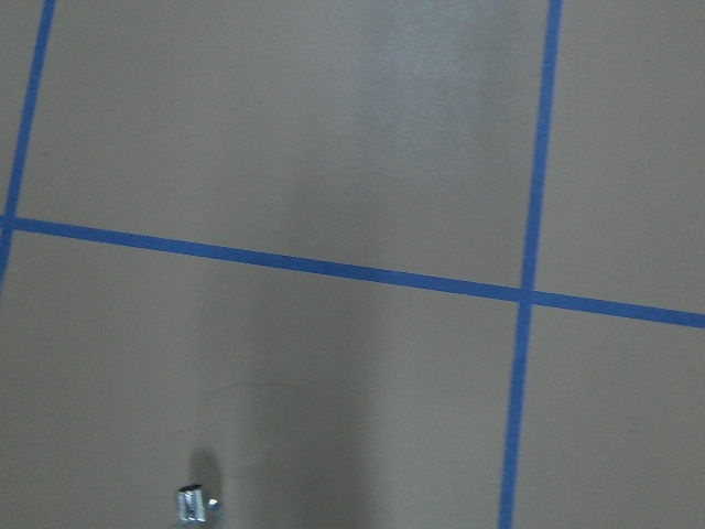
Looking at this photo, what's the depth of point (577, 127)? Measure in metres. Round it. Number only.
0.39

Looking at this photo, what's the depth of point (191, 190)? Measure in metres. Round it. Number only.
0.40

Looking at this photo, what's the depth of point (97, 462)? Measure in metres. Round it. Number only.
0.38

Looking at this photo, what's the depth of point (202, 325)? Measure in metres. Round it. Number only.
0.39

Looking at this photo, what's the depth of point (153, 62)? Measure in metres. Round it. Number only.
0.41

Looking at this photo, what's the depth of point (546, 198)? Measure in metres. Round it. Number only.
0.39

Distance from camera to point (473, 476): does it exceed 0.6 m?
no

